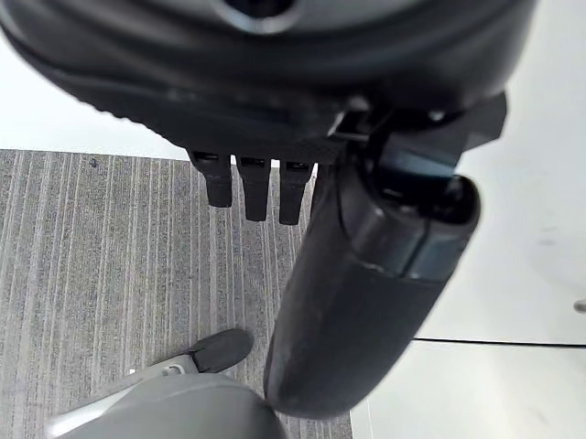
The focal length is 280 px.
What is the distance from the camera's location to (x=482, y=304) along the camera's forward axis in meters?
0.284

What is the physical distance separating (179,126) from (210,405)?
0.373 ft

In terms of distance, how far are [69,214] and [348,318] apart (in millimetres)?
739

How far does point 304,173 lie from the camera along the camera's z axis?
0.371 ft

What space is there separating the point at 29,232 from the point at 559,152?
84.1 centimetres

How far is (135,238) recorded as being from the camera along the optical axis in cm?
62.0

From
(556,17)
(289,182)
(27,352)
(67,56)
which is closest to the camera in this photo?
(67,56)

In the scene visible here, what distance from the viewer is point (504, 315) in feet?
0.853

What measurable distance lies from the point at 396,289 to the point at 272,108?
0.046 m

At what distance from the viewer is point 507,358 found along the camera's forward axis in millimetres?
259

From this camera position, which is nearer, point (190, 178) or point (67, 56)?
point (67, 56)

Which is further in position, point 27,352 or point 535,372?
point 27,352

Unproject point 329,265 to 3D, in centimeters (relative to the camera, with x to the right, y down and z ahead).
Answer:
(0.5, 0.8, 6.4)

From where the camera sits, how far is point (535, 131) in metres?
0.225

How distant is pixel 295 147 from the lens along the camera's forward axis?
0.239 feet

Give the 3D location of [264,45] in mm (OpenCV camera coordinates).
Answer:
(-7, -30, 46)

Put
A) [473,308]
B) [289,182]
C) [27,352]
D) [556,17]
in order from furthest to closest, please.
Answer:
[27,352] → [473,308] → [556,17] → [289,182]

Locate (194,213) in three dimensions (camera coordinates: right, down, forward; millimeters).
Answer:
(-266, -37, 670)

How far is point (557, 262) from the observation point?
0.213m

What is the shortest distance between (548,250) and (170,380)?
0.276 metres

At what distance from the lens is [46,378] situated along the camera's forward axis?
0.522 m

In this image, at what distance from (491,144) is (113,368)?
0.717 m

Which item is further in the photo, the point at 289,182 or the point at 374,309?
the point at 289,182
